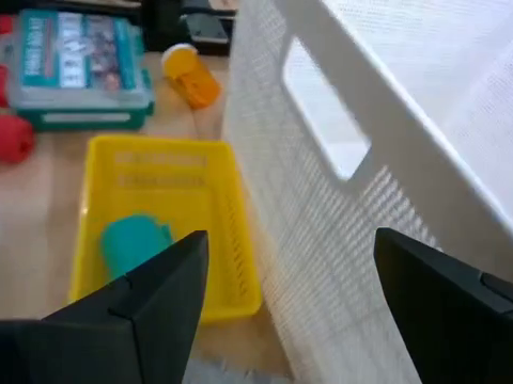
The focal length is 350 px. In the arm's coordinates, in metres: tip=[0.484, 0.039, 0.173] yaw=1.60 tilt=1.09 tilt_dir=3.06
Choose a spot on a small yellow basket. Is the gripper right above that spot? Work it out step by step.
Small yellow basket: pixel (211, 197)
Going straight down, the gripper lands at: (237, 363)
Offset right in the image ≈ -0.029 m
Offset up in the image ≈ 0.152 m
Image right, in the arm's axes = (cos(yaw), sin(yaw)) = (cos(1.60), sin(1.60)) = (-0.029, 1.000)
Image up, in the arm's axes = (-sin(yaw), cos(yaw)) = (-1.000, -0.029)
Move = offset right · image right + offset up · image up = -0.029 · (-0.029, 1.000) + 0.152 · (-1.000, -0.029) = (-0.151, -0.033) m
Goal = tip + move = (0.484, 0.039) + (-0.151, -0.033) = (0.333, 0.006) m
Length of the move = √((-0.151)² + (-0.033)²) = 0.155 m
Lined up (within 0.02 m)? 0.155 ≥ 0.02, so no
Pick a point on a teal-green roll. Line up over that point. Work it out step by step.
Teal-green roll: pixel (134, 244)
Going straight down, the gripper lands at: (237, 363)
Offset right in the image ≈ -0.076 m
Offset up in the image ≈ 0.072 m
Image right, in the arm's axes = (cos(yaw), sin(yaw)) = (cos(1.60), sin(1.60)) = (-0.029, 1.000)
Image up, in the arm's axes = (-sin(yaw), cos(yaw)) = (-1.000, -0.029)
Move = offset right · image right + offset up · image up = -0.076 · (-0.029, 1.000) + 0.072 · (-1.000, -0.029) = (-0.070, -0.078) m
Goal = tip + move = (0.484, 0.039) + (-0.070, -0.078) = (0.414, -0.039) m
Length of the move = √((-0.070)² + (-0.078)²) = 0.105 m
Lined up to begin with (within 0.02 m)? 0.105 ≥ 0.02, so no
